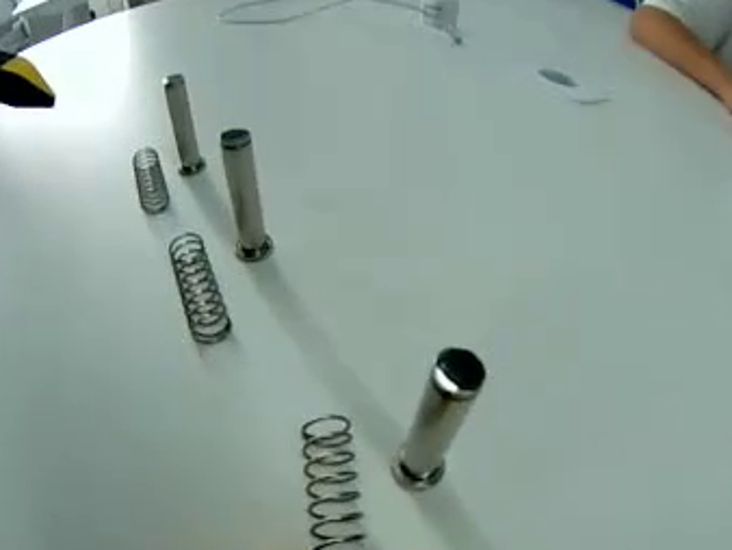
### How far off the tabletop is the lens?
The camera is at 0.136 meters.

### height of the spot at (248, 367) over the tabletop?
Its height is 0.000 meters.

